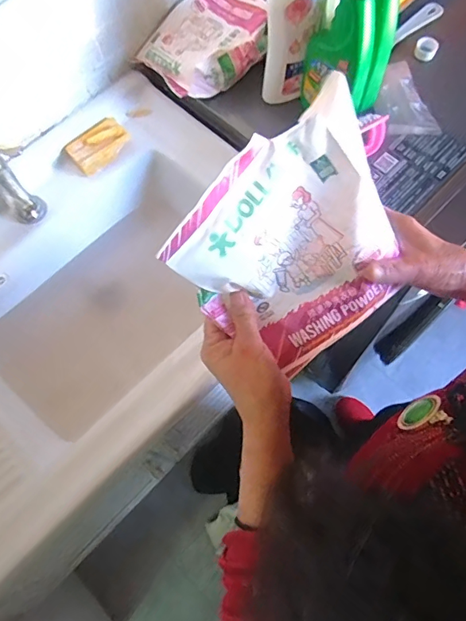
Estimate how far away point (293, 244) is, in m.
0.379
